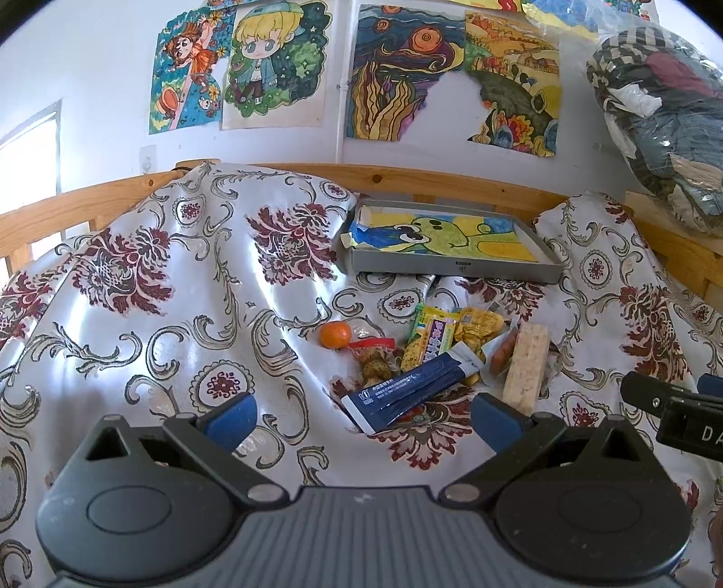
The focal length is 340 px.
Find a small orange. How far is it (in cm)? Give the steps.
Location: (335, 335)
Opposite edges: (318, 334), (351, 334)
Size in pixels = 351 − 318 = 33 px
Real size ≈ 3.9 cm
Distance = focal length × real size ÷ size in pixels = 340 × 3.9 ÷ 33 = 40.2 cm
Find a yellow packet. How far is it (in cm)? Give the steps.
Location: (433, 334)
Opposite edges: (410, 336), (450, 348)
Size in pixels = √((450 − 410)² + (348 − 336)²) = 42 px
Real size ≈ 5.0 cm
Distance = focal length × real size ÷ size in pixels = 340 × 5.0 ÷ 42 = 40.5 cm
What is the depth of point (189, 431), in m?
0.08
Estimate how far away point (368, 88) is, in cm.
65.0
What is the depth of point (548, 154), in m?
0.69
